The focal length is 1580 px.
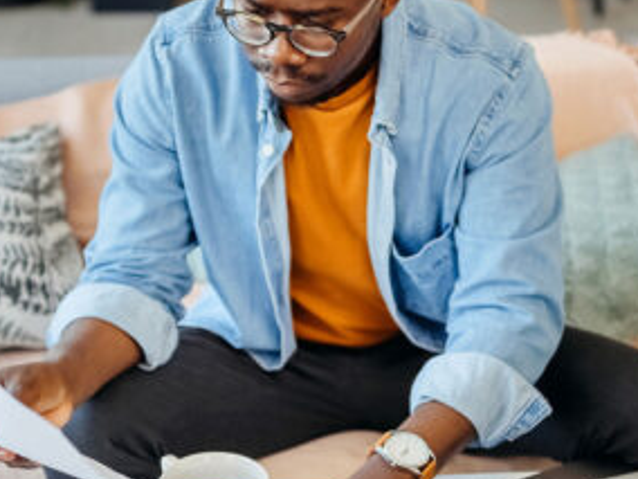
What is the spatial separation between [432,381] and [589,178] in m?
0.79

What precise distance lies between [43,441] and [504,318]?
537mm

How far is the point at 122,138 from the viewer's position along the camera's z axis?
1.75 m

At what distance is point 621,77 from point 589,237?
38cm

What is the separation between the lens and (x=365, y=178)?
5.65 ft

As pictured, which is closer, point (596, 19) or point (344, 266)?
point (344, 266)

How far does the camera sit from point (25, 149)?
2.22 m

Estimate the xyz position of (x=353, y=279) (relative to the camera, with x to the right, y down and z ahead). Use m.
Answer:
(0.04, 0.05, 1.78)

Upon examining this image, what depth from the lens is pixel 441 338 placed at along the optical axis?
1814 mm

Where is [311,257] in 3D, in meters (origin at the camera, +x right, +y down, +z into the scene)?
(-0.01, 0.02, 1.77)

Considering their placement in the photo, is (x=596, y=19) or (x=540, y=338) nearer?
(x=540, y=338)

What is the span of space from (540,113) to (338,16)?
1.05ft

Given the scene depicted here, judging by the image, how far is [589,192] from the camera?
222 centimetres

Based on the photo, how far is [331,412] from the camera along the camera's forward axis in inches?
71.1

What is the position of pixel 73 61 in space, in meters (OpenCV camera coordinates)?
(-0.38, -0.27, 2.43)

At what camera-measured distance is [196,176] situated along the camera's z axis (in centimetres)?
174

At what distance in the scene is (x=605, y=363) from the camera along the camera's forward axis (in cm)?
174

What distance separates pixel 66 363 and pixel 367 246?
1.20 feet

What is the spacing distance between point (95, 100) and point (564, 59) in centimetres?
72

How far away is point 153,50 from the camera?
1.71m

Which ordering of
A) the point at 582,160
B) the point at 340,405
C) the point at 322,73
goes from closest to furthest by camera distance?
the point at 322,73, the point at 340,405, the point at 582,160

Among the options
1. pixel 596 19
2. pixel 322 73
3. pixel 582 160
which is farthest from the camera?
pixel 596 19

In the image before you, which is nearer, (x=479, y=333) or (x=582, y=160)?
(x=479, y=333)
